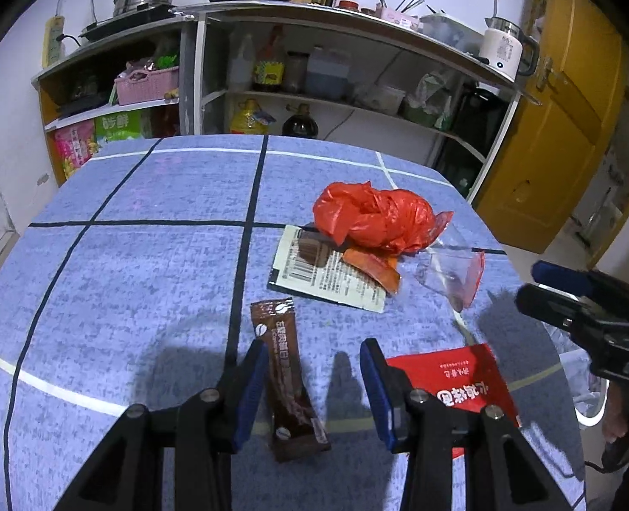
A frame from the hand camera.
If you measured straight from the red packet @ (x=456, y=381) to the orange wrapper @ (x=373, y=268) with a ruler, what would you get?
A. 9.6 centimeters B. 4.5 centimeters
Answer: A
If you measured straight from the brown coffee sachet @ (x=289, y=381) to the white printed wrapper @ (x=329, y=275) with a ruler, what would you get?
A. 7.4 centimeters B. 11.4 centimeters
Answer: A
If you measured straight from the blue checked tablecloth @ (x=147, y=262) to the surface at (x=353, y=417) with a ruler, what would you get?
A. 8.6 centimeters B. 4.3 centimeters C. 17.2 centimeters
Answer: C
